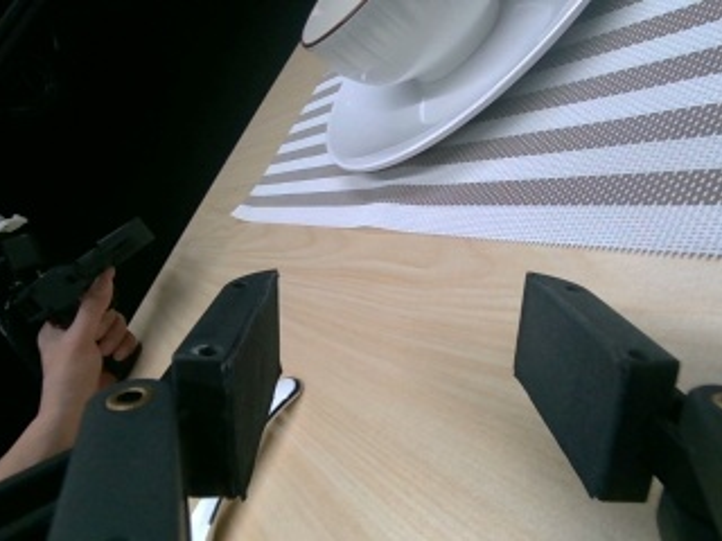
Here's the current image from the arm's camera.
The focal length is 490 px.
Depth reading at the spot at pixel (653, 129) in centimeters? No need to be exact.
15 cm
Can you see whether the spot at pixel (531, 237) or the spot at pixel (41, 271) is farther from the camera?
The spot at pixel (41, 271)
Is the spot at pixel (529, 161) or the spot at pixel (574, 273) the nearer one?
The spot at pixel (574, 273)
